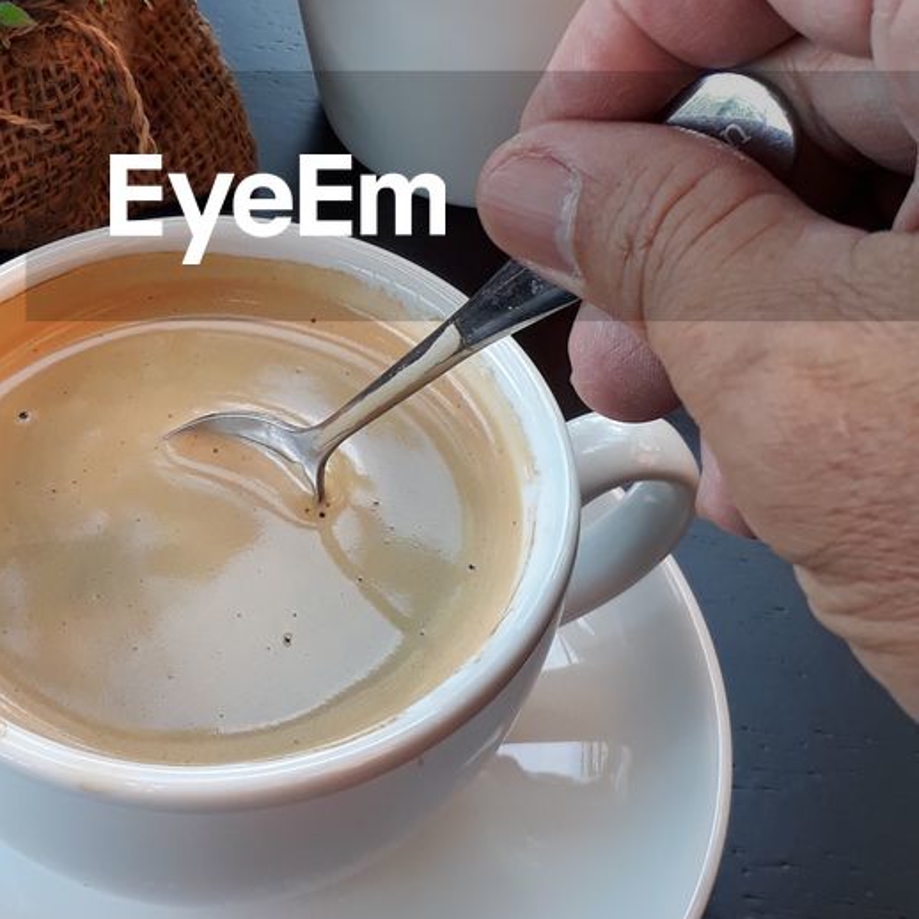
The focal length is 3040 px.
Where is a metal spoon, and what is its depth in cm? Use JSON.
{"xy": [506, 293], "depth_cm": 43.7}
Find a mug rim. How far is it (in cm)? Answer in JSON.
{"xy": [201, 777], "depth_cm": 38.3}
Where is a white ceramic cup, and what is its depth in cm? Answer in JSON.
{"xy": [293, 786], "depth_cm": 38.3}
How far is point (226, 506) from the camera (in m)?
0.441
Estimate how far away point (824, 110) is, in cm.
44.4
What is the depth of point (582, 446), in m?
0.435
